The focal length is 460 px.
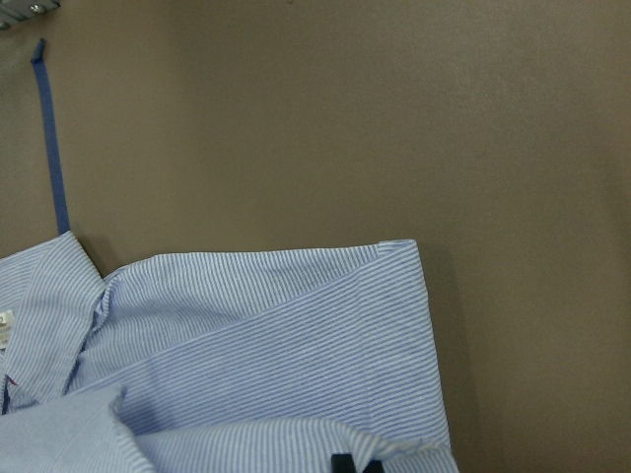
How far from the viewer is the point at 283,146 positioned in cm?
27.2

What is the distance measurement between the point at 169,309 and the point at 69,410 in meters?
0.075

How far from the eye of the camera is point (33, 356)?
1.029 ft

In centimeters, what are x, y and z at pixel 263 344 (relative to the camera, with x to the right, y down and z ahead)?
(-3.1, 6.4, 26.8)

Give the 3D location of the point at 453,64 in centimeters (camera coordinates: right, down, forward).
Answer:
(7.4, -9.3, 24.9)

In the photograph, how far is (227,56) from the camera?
285mm

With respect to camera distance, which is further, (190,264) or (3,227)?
(3,227)

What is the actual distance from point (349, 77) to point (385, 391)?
178 millimetres

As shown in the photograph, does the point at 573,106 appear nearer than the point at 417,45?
Yes

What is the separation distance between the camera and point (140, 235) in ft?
0.971

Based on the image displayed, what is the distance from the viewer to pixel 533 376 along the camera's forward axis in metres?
0.232

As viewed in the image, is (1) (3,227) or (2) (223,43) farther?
(1) (3,227)

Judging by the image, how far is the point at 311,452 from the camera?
0.631 ft

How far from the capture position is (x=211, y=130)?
0.285m

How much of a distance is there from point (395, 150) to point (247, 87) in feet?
0.328

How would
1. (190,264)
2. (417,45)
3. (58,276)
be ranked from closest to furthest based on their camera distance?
1. (417,45)
2. (190,264)
3. (58,276)

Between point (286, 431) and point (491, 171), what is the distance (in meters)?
0.164

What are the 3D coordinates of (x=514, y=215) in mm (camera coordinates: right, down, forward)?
(102, -10, 236)

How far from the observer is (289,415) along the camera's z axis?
26.2 cm

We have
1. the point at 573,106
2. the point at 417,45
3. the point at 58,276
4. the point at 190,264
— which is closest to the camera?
the point at 573,106

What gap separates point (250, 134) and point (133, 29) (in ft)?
0.376

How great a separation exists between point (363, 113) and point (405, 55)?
4.0 cm

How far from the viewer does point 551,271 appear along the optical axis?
23.2cm
